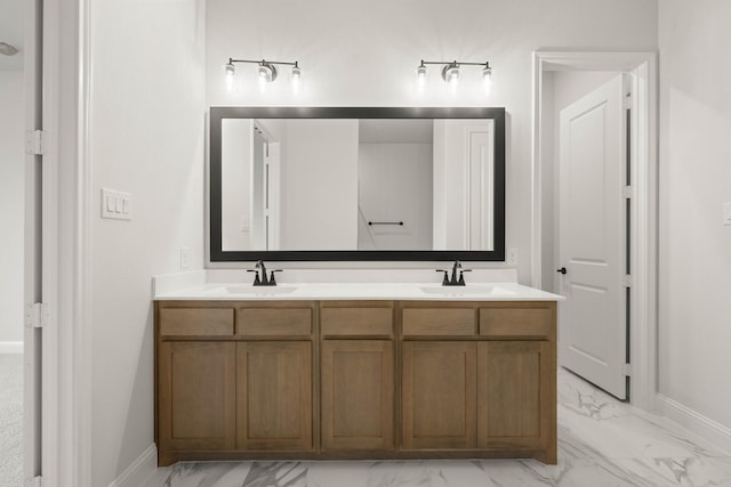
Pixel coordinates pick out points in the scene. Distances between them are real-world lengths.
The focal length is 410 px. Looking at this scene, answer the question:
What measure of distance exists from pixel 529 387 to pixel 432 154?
1445 millimetres

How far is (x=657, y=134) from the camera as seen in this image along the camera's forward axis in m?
2.66

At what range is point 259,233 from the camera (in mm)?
2609

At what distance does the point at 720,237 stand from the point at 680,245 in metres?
0.27

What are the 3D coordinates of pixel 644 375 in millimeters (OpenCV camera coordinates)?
(1814, 860, 2670)

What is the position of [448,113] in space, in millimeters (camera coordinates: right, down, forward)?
(525, -825, 2605)

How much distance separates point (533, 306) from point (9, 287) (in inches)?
183

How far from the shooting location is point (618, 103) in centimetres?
288

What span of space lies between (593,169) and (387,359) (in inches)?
90.6

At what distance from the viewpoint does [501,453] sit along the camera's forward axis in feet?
6.80

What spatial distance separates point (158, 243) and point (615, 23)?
10.1 ft

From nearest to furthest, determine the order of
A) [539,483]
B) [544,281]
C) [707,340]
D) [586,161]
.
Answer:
1. [539,483]
2. [707,340]
3. [586,161]
4. [544,281]

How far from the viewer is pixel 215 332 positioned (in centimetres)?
203

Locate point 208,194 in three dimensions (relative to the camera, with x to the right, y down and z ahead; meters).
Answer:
(-1.00, -0.31, 2.61)

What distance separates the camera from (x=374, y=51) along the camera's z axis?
8.62 ft

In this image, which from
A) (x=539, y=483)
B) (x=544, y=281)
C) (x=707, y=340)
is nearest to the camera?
(x=539, y=483)

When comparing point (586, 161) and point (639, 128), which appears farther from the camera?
point (586, 161)

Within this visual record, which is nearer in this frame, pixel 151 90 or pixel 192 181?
pixel 151 90

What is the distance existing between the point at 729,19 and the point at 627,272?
5.01 ft

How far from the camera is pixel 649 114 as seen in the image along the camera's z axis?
2.66 m

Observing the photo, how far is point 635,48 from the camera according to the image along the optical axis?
2.66m

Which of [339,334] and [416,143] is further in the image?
[416,143]

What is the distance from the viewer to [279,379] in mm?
2033
